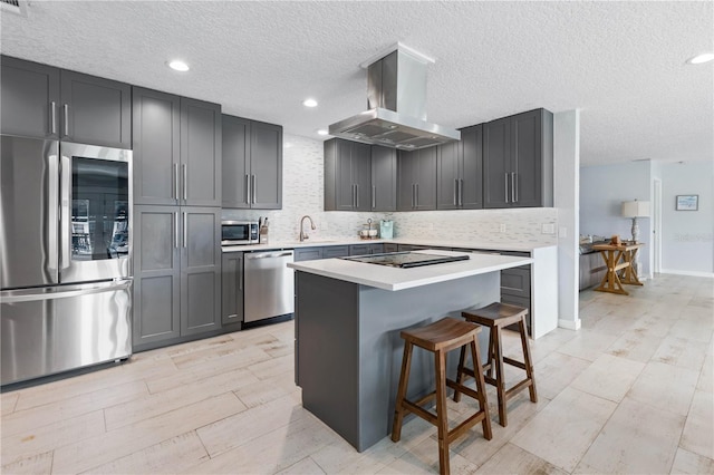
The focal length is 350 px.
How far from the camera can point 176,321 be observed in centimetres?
339

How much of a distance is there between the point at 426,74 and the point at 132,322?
10.6 feet

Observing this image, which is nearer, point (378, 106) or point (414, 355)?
point (414, 355)

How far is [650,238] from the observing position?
734cm

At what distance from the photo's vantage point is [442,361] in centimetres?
177

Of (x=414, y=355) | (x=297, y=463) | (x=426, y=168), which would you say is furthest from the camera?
(x=426, y=168)

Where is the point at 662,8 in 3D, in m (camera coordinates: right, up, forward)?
(1.73, 1.30, 1.99)

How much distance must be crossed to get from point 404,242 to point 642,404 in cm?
306

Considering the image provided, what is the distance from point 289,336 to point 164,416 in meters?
1.58

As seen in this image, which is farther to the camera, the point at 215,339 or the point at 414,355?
the point at 215,339

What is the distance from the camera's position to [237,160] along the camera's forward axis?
407cm

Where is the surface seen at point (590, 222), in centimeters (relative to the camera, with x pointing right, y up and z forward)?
(536, 35, 808)

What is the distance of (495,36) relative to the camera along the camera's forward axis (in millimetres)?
2309

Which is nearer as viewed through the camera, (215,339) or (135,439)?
(135,439)

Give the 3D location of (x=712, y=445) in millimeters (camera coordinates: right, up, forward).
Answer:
(1927, -1129, 1910)

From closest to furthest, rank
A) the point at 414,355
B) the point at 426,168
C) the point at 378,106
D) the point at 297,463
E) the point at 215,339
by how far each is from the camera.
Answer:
the point at 297,463
the point at 414,355
the point at 378,106
the point at 215,339
the point at 426,168

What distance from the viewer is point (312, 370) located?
2.22m

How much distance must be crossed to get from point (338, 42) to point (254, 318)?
2.89m

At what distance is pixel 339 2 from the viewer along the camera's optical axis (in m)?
1.97

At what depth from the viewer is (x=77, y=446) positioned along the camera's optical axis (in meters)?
1.91

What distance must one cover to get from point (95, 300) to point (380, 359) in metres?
2.42

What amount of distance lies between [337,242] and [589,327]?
316 centimetres

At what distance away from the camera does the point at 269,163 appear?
4.35 m
